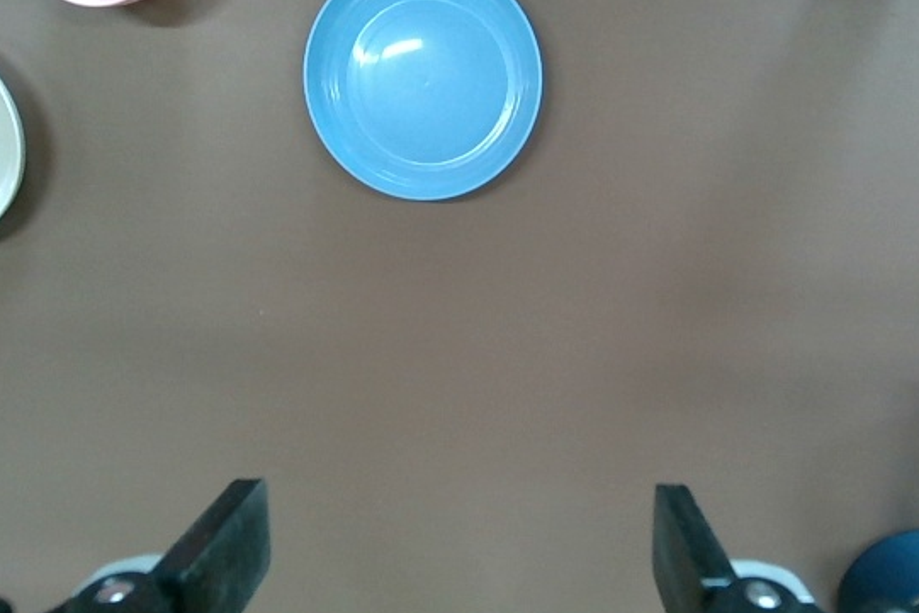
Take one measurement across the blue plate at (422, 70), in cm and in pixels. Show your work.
Real size ≈ 19.9 cm
Opposite edges: (304, 76), (541, 76)
Size in the image = 541 - 304 = 237 px
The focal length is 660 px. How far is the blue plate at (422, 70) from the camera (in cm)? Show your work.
Distance = focal length × real size / size in the image = 660 × 19.9 / 237 = 55.4 cm
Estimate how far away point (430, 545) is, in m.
0.651
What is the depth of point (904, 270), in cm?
57.6
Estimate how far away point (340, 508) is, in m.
0.649
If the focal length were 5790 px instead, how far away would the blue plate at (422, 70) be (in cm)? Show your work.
Distance = focal length × real size / size in the image = 5790 × 19.9 / 237 = 486.2 cm
